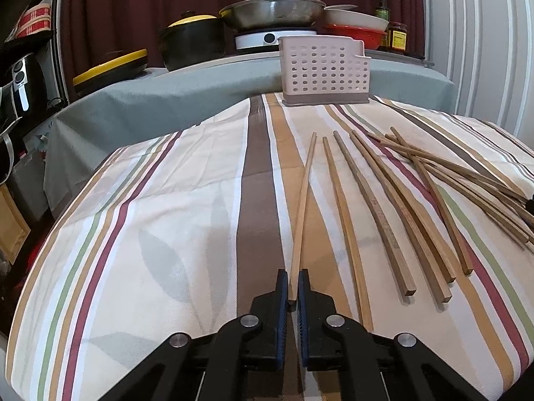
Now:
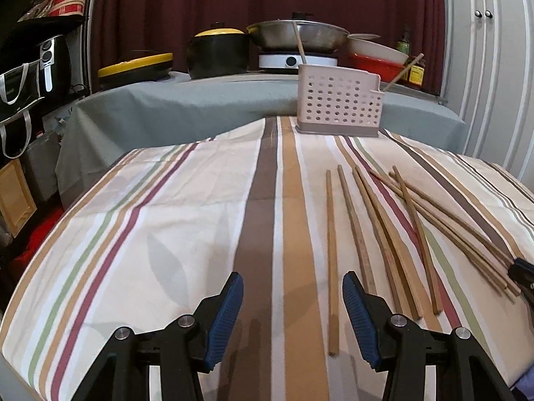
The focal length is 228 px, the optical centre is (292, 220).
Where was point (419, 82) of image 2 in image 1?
[403, 47]
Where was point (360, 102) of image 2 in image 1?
[346, 69]
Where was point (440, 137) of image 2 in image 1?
[431, 98]
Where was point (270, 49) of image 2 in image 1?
[246, 29]
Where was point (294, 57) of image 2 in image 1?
[272, 34]
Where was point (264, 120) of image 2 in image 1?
[248, 100]
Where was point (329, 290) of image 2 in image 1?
[350, 258]
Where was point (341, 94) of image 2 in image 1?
[326, 62]
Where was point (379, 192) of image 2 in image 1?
[381, 153]
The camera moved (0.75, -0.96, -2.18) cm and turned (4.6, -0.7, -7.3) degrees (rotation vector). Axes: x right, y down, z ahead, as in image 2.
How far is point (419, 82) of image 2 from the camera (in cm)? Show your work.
In image 1: (403, 47)
Lens distortion: too large to triangulate
Estimated depth: about 61.9 cm
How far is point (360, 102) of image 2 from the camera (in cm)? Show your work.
In image 1: (346, 69)
Lens distortion: too large to triangulate
Estimated depth: about 41.4 cm
